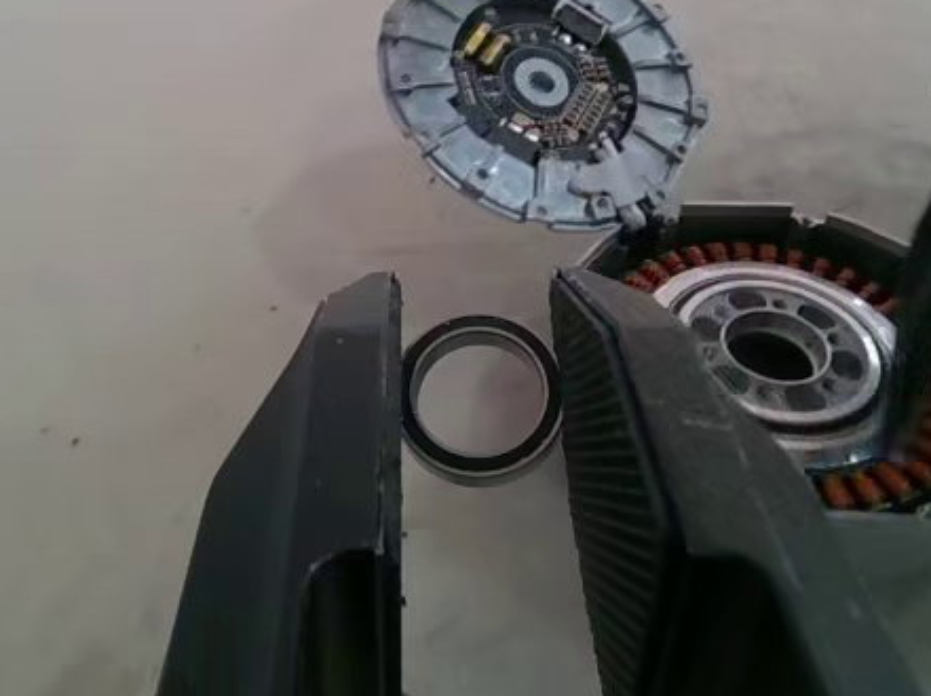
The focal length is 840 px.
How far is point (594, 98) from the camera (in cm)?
18.7
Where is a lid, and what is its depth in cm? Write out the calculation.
Pixel: (541, 87)
Endpoints: (399, 0), (680, 168)
Size in the image = sqrt((680 - 399)^2 + (168 - 0)^2) = 327 px
Actual size: about 7.1 cm
Distance = focal length * actual size / size in the image = 840 * 7.1 / 327 = 18.2 cm
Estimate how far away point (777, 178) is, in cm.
26.0
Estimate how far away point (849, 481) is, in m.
0.146
